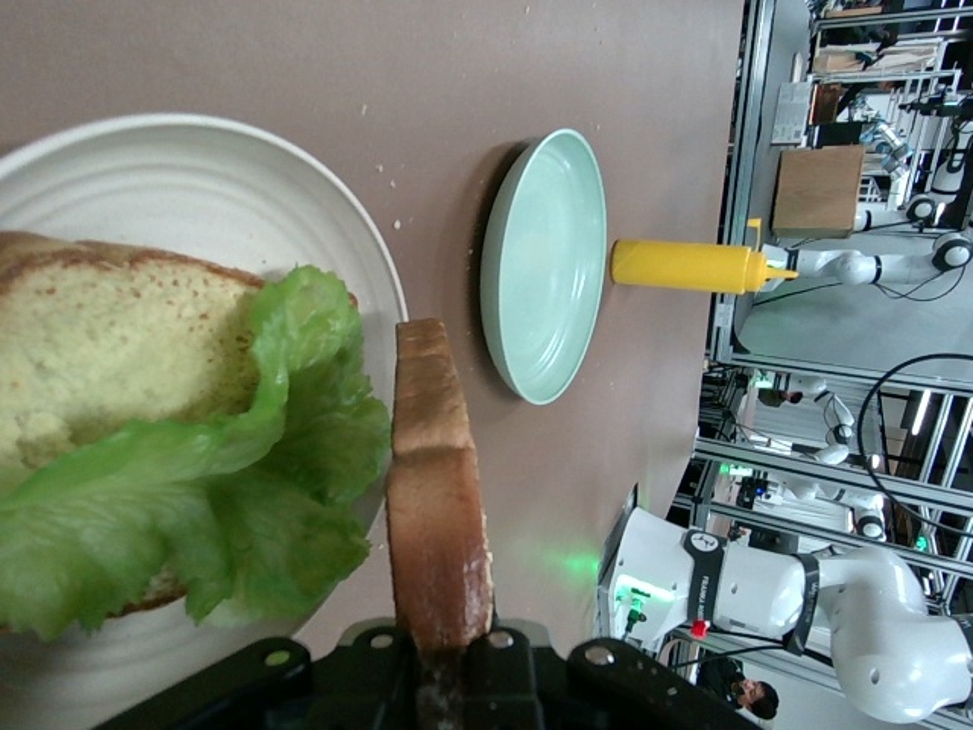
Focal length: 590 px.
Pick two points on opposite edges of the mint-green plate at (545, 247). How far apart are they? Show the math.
Actual size ≈ 19.2 cm
Edges: (528, 401), (558, 130)
Apparent size = √((558 − 528)² + (401 − 130)²) = 273 px
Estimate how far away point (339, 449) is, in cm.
22.4
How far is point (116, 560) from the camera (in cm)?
15.7
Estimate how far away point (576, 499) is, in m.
0.67
